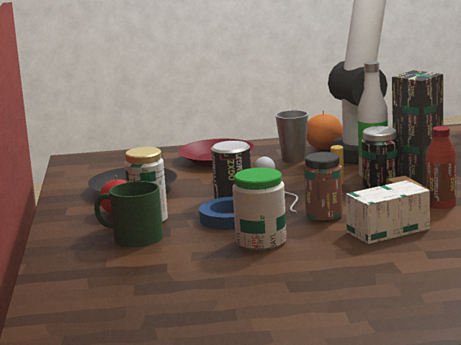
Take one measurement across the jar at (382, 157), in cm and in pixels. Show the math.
Real span ≈ 6.9 cm
Endpoints: (361, 157), (397, 157)
Apparent span = 397 - 361 = 36 px
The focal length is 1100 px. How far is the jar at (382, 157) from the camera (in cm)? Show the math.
Distance = focal length * real span / apparent span = 1100 * 6.9 / 36 = 210.8 cm
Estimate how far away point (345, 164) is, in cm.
231.7
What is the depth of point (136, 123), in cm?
445.2
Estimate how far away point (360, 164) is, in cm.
222.7
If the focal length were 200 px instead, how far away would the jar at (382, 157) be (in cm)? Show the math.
Distance = focal length * real span / apparent span = 200 * 6.9 / 36 = 38.3 cm
